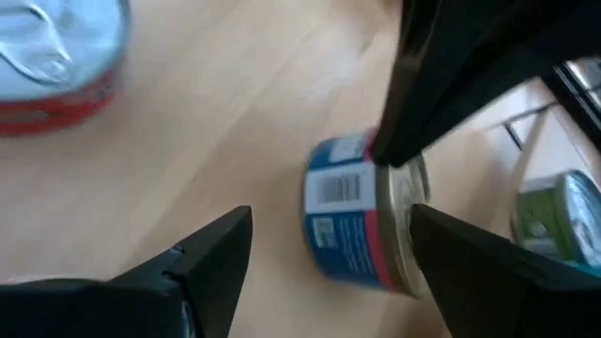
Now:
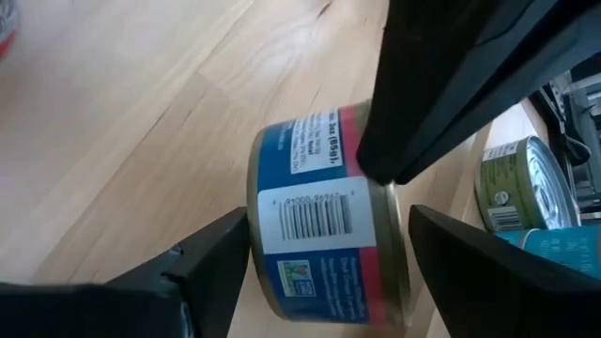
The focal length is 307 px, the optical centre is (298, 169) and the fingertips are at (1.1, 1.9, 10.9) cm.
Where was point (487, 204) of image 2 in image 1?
[524, 234]
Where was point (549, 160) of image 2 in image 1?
[596, 195]
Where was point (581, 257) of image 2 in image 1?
out of view
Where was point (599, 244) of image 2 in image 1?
out of view
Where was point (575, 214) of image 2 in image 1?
out of view
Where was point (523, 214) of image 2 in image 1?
[561, 247]
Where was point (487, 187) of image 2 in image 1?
[524, 218]
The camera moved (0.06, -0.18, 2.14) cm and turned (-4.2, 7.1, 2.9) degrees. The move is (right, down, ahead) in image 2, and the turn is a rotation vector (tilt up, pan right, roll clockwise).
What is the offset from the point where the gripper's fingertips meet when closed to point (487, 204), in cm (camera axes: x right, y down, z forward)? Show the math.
Match in image 1: (524, 234)
Lens distortion: small
With the camera's turn undone = (524, 234) rotated by (4.2, -7.1, -2.9) degrees = (470, 197)
Shift in x = 470 - 487 = -17 px
Pixels from centre = 470 - 298 = 172 px
Depth = (focal length * move right - pixels from centre * move ahead) / shift = (307 * 0.06 - 172 * 2.14) / (-17) = (18.42 - 368.08) / (-17) = -349.66 / (-17) = 20.6 cm
Right of the camera: about 12.9 cm
Down from the camera: about 2.3 cm
Offset = (right, down, depth) - fingertips = (12.9, 2.3, 20.6) - (1.1, 1.9, 10.9) = (11.8, 0.4, 9.7) cm
If I closed now, would that point be between the fingertips? no
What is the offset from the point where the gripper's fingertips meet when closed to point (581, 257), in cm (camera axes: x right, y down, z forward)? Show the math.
Match in image 1: out of view, so can't triangulate
Depth: about 13.9 cm
Right of the camera: about 13.0 cm
Down from the camera: about 4.0 cm
Offset = (right, down, depth) - fingertips = (13.0, 4.0, 13.9) - (1.1, 1.9, 10.9) = (11.9, 2.1, 3.0) cm
If I closed now, would that point be between the fingertips? no
